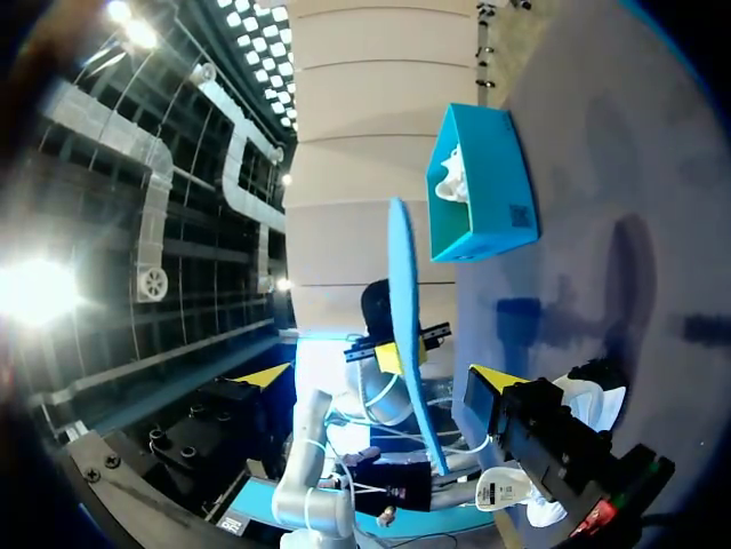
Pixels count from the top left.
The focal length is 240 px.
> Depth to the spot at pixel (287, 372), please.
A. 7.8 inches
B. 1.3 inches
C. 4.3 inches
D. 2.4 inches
C. 4.3 inches
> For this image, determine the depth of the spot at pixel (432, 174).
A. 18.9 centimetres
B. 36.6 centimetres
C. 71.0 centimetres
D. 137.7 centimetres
C. 71.0 centimetres
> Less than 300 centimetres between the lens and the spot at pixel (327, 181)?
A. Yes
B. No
A. Yes
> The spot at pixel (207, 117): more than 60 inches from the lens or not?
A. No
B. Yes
B. Yes
